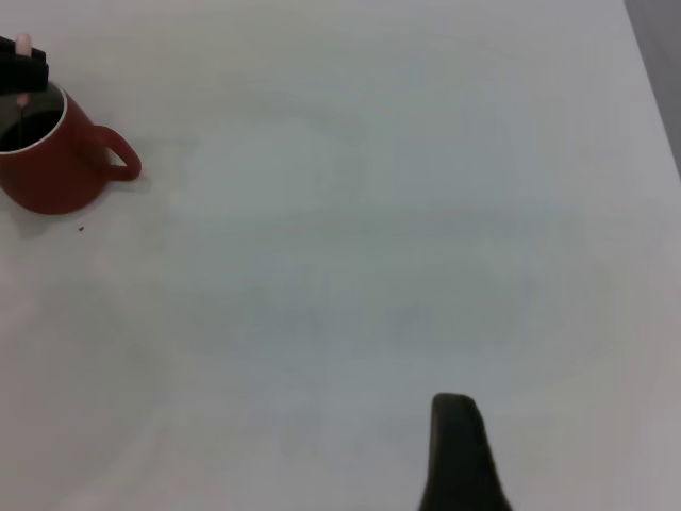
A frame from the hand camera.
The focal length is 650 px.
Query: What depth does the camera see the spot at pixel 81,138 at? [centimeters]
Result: The camera is 52.9 centimeters from the spot at pixel 81,138.
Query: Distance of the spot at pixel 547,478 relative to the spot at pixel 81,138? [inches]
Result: Close to 17.2 inches.
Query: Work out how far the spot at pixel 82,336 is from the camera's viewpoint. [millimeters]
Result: Roughly 518 millimeters.
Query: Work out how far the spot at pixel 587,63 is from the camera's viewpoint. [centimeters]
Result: That's 63.8 centimeters.
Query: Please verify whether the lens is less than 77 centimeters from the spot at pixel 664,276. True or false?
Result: true
